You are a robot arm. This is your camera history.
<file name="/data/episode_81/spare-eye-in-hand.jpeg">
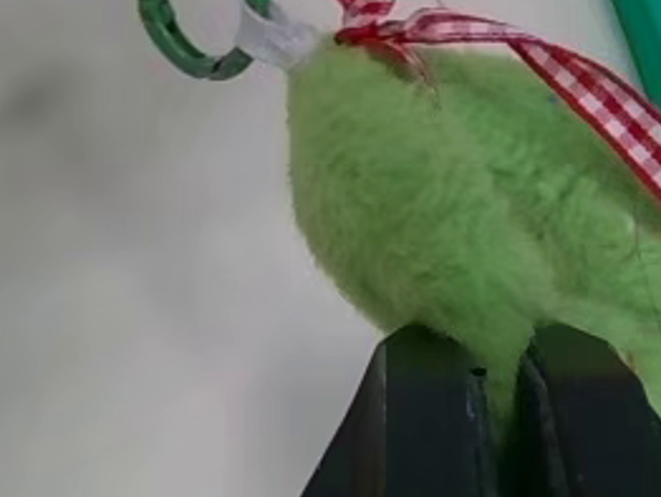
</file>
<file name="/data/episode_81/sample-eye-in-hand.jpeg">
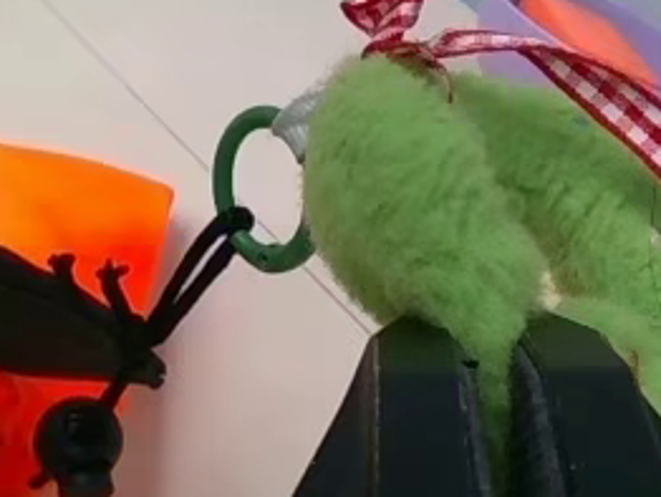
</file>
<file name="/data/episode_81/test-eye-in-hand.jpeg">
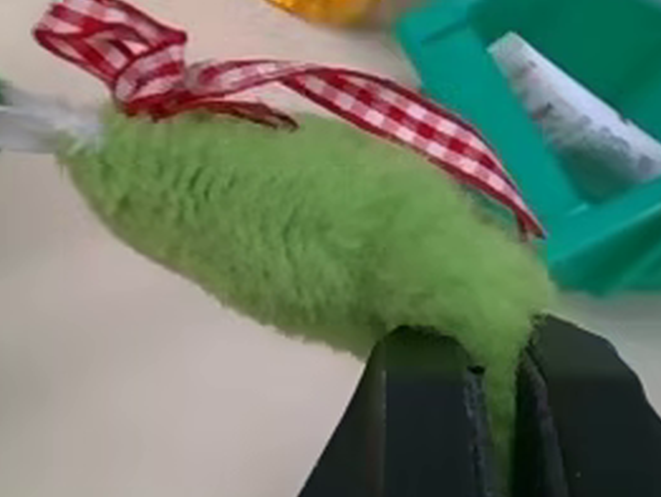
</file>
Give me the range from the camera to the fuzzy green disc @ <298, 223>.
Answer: 9.9 centimetres.
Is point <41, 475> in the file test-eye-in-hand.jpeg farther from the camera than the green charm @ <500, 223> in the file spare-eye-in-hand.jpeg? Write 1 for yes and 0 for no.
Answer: 1
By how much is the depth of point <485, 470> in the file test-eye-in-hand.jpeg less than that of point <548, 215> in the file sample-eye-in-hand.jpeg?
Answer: 4.4 centimetres.
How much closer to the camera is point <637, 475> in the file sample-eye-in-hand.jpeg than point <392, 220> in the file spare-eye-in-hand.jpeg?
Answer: 2.7 centimetres.
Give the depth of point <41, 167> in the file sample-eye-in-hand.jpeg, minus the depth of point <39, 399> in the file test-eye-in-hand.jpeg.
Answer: 11.2 centimetres.
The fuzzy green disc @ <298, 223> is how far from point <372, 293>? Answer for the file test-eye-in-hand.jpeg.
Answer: 1.1 centimetres.
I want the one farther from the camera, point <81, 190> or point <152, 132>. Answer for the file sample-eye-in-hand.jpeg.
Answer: Point <152, 132>.
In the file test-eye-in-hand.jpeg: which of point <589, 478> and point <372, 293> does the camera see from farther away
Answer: Point <372, 293>.
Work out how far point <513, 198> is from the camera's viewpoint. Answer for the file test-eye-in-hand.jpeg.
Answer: 11.7 centimetres.
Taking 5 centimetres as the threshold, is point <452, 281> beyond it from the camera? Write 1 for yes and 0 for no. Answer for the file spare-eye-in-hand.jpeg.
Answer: 1
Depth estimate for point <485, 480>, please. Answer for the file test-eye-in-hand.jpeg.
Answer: 6.9 centimetres.
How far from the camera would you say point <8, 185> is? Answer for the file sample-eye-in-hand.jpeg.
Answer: 31.2 centimetres.
